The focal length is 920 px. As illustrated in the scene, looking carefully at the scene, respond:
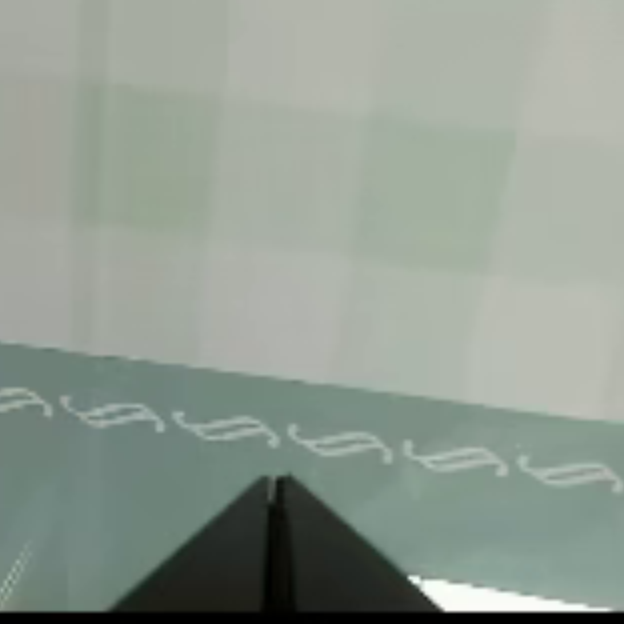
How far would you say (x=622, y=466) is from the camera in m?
0.305

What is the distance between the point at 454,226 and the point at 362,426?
7.2 cm

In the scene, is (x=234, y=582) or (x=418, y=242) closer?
(x=234, y=582)

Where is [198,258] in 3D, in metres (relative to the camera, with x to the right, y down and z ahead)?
(-0.035, -0.017, 0.279)

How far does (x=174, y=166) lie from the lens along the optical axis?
0.268m

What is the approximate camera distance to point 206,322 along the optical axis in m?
0.287

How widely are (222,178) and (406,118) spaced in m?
0.056

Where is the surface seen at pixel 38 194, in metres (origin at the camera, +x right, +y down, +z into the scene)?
(-0.082, -0.035, 0.272)

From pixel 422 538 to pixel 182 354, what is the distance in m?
0.103

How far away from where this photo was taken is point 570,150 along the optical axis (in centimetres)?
26.6

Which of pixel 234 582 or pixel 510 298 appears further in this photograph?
pixel 510 298

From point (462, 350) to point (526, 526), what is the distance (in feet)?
0.223

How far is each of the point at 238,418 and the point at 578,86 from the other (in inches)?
5.65

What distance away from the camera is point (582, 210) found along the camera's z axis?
27.3 centimetres

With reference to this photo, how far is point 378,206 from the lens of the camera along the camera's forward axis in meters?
0.273

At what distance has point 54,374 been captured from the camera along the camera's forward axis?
0.295 meters

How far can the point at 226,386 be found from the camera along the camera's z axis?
0.968 ft

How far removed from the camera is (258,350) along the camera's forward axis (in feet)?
0.954

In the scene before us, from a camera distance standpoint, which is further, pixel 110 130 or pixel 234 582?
pixel 110 130

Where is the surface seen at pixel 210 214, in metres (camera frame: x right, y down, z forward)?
(-0.031, -0.029, 0.274)

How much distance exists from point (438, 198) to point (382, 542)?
0.399ft
